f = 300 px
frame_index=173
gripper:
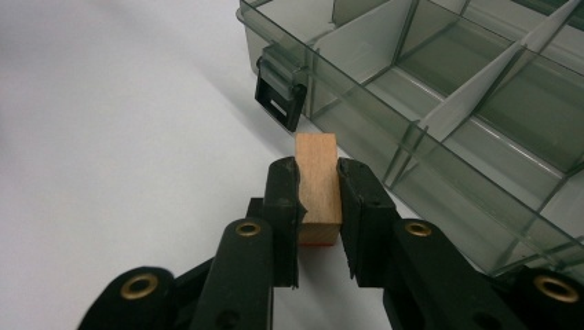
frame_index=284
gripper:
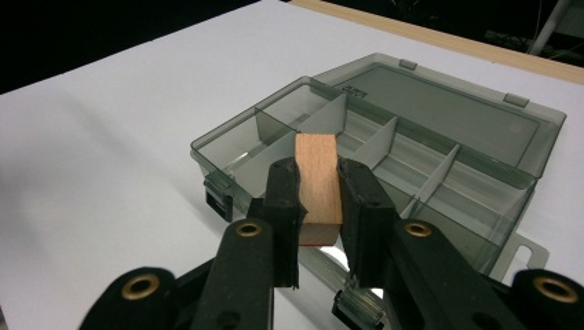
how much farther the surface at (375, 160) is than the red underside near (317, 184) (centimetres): 15
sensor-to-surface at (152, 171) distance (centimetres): 26
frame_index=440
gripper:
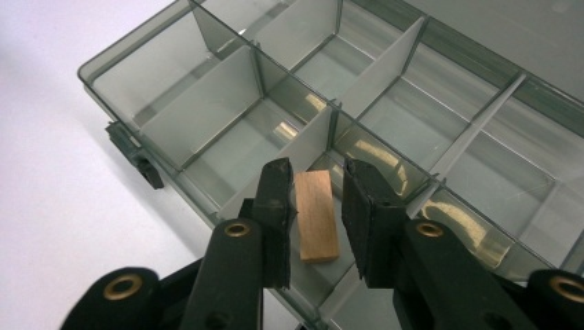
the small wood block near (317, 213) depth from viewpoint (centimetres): 10
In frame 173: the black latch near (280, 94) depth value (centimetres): 13
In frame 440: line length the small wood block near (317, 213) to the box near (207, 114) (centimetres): 7
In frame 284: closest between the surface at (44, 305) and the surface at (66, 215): surface at (44, 305)
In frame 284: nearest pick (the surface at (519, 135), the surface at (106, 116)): surface at (519, 135)
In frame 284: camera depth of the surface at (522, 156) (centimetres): 25
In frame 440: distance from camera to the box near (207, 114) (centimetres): 14
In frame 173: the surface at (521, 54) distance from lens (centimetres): 11
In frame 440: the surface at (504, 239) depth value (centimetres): 10
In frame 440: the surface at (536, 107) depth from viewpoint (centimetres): 13
